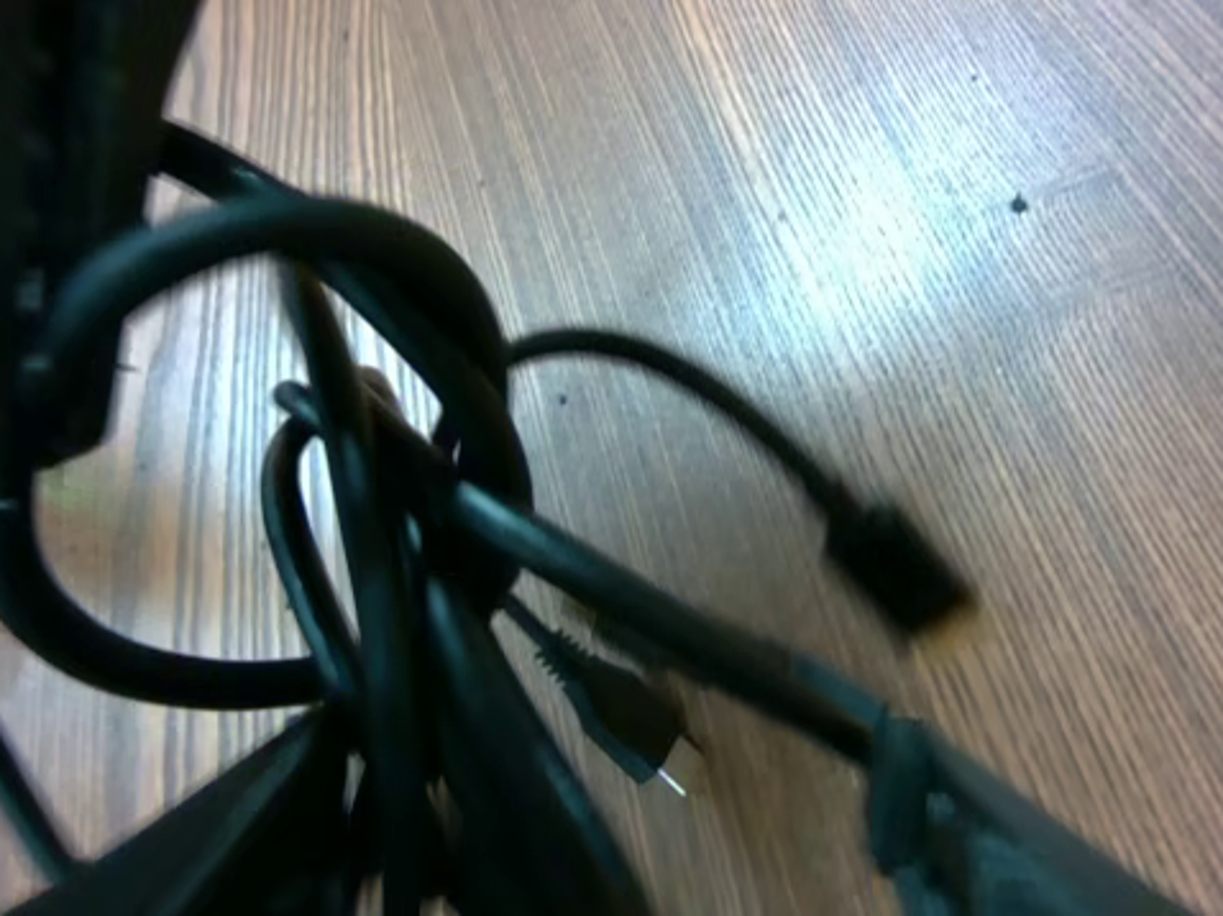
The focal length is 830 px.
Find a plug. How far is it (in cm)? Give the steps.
Location: (878, 548)
Edge pixels: (845, 513), (943, 621)
Size in pixels = √((943 - 845)² + (621 - 513)²) = 146 px
True size ≈ 3.7 cm
Distance = focal length · true size / size in pixels = 830 · 3.7 / 146 = 21.0 cm
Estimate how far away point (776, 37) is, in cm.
29.3
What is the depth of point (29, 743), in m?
0.297
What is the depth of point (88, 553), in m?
0.322
